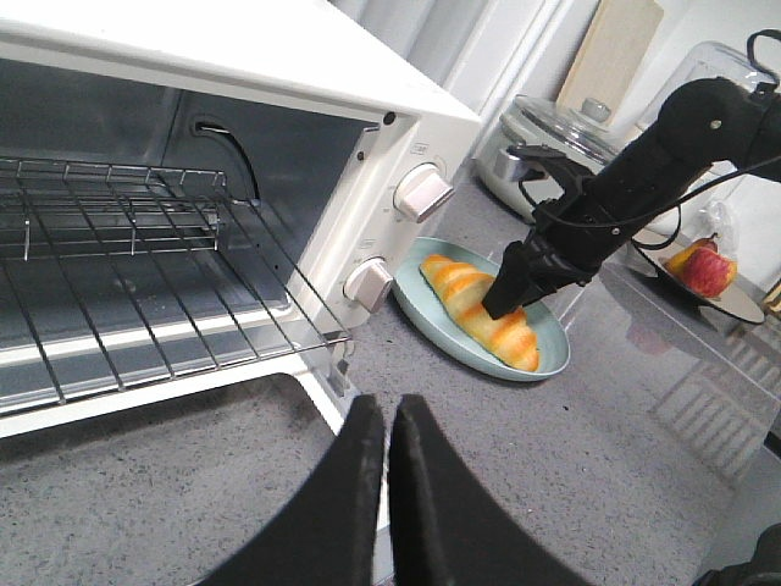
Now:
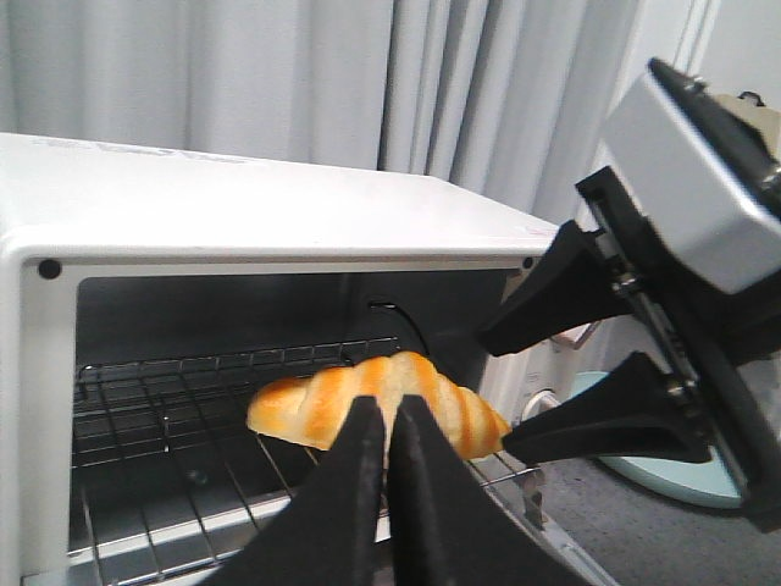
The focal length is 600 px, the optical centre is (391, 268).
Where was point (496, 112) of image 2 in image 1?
out of view
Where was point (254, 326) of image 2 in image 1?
[40, 124]
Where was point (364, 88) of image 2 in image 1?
out of view
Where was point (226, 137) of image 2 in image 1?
out of view
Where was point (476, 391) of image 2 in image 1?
[305, 248]
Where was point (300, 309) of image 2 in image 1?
[106, 114]
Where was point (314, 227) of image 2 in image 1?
[120, 12]
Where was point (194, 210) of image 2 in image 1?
out of view
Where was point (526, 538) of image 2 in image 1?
on the gripper
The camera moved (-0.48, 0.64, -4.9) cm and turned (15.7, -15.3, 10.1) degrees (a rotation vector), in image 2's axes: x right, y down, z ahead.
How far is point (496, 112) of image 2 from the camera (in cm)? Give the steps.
Match in image 1: out of view, so can't triangulate
Depth ≈ 75.5 cm
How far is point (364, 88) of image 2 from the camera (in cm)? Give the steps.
Match in image 1: out of view, so can't triangulate
Depth ≈ 66.4 cm
